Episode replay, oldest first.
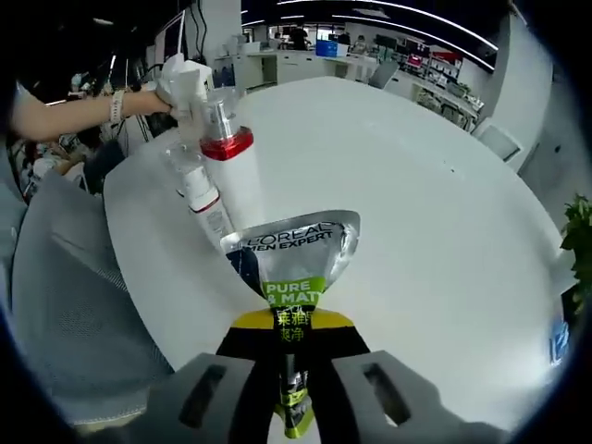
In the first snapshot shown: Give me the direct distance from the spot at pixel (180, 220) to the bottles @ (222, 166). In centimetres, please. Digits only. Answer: 15.6
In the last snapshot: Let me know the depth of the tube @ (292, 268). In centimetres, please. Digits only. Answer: 10.6
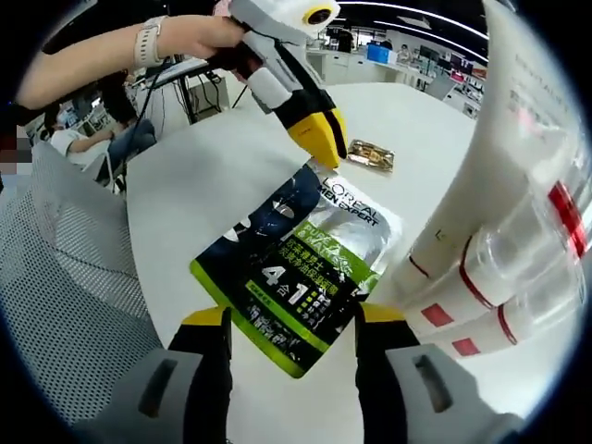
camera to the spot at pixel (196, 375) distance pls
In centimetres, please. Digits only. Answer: 4.4
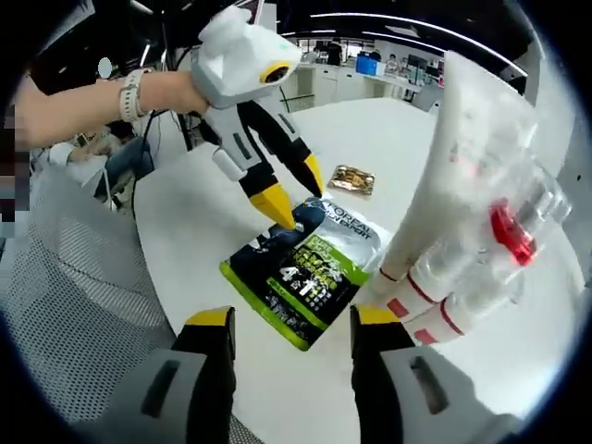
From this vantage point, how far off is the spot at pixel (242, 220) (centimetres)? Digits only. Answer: 22.2
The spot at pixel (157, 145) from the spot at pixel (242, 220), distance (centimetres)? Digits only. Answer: 168.8
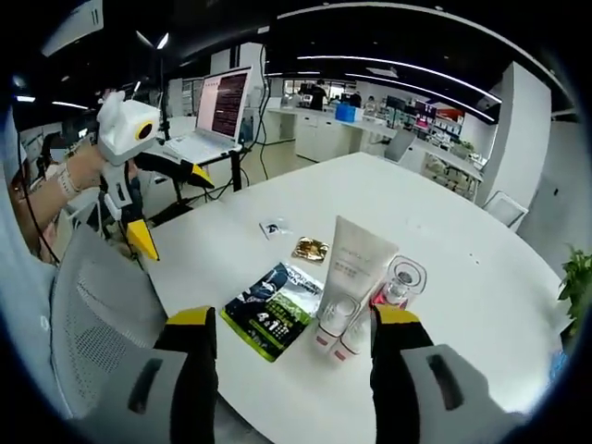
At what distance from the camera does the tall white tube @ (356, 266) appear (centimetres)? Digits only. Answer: 16.4
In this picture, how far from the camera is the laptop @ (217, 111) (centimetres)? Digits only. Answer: 51.3
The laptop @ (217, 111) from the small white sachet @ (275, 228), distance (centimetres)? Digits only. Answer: 42.2
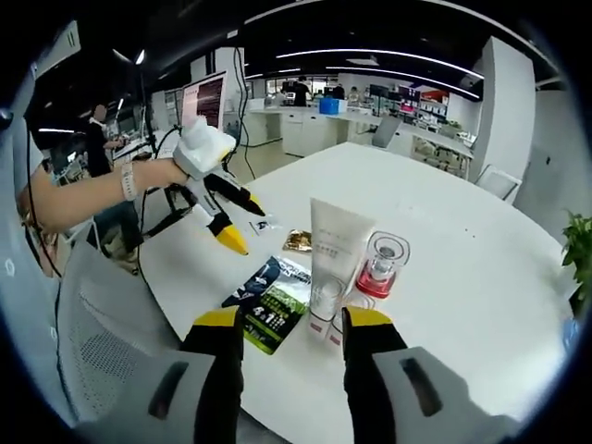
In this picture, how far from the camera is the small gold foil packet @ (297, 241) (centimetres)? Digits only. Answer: 39.3
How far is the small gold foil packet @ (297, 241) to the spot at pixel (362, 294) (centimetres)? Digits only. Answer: 23.8
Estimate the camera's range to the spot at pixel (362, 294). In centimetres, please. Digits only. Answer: 16.3
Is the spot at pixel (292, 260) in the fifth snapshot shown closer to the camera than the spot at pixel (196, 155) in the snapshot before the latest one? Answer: Yes.
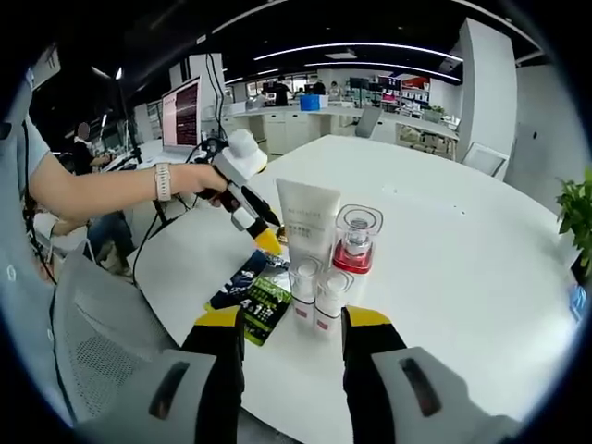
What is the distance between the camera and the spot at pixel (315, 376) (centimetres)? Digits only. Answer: 17.7
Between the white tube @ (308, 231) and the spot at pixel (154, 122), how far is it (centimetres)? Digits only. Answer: 583.3
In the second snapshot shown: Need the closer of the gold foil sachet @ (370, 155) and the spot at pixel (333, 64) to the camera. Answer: gold foil sachet @ (370, 155)
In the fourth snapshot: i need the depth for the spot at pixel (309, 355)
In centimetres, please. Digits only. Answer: 21.8
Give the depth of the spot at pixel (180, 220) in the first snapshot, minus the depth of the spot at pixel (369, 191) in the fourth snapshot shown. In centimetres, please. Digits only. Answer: -38.4
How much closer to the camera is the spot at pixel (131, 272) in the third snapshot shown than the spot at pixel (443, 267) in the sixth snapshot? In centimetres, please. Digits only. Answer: 10.3
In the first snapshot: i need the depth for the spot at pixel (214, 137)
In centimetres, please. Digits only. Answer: 13.1
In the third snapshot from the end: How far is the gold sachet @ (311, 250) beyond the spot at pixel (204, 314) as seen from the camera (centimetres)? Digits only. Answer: 29.7
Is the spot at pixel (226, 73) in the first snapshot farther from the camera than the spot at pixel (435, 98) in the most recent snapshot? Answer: No.
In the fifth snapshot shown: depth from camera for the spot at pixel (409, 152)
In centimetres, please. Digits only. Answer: 188.4
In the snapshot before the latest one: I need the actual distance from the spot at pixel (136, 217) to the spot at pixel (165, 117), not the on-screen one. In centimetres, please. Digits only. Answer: 444.5
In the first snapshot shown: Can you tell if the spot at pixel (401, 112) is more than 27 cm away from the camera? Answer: Yes.
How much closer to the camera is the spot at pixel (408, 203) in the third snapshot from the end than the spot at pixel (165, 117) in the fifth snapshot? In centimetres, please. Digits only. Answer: 326.8
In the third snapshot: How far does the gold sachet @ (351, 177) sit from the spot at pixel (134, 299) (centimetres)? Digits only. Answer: 32.9
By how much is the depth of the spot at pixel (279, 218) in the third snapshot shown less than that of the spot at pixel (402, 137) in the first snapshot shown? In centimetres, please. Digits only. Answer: 23.9
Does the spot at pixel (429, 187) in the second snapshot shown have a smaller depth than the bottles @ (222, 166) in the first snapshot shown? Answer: No.
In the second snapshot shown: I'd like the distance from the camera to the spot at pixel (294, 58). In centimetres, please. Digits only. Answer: 13.3
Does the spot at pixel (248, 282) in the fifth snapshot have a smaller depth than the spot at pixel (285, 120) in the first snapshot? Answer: Yes.
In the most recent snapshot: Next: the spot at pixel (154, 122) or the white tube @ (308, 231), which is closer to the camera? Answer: white tube @ (308, 231)
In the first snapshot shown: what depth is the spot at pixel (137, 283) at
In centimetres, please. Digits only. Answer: 18.4
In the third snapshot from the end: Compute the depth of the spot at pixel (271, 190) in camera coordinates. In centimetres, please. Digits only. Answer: 58.1
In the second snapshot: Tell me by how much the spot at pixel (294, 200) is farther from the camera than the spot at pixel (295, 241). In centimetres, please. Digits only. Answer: 2.4
